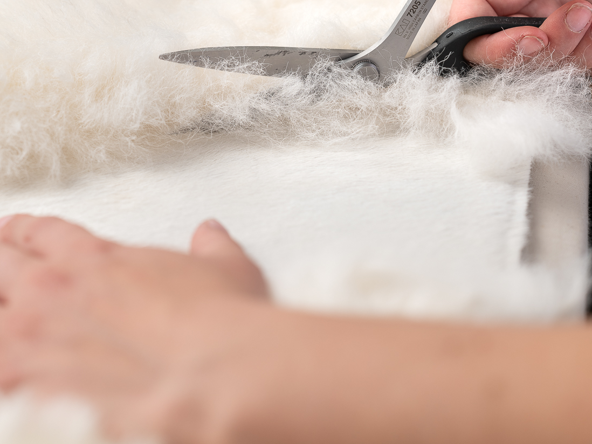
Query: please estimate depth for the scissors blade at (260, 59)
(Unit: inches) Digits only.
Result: 14.2
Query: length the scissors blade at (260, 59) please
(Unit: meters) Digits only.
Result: 0.082
